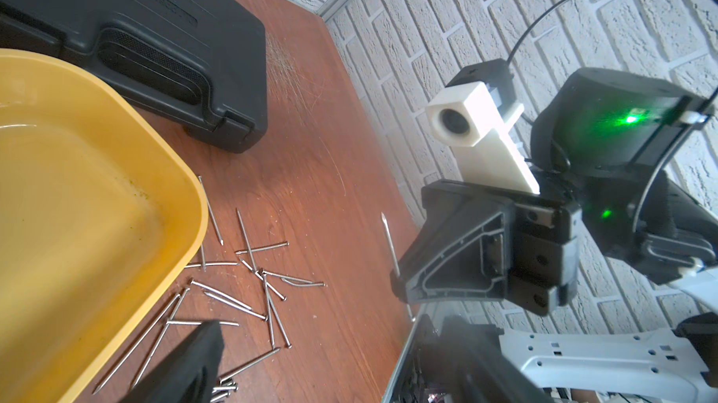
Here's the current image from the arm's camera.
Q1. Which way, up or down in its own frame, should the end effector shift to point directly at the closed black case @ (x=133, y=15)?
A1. up

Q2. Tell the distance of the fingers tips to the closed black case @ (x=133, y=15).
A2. 11.1 in

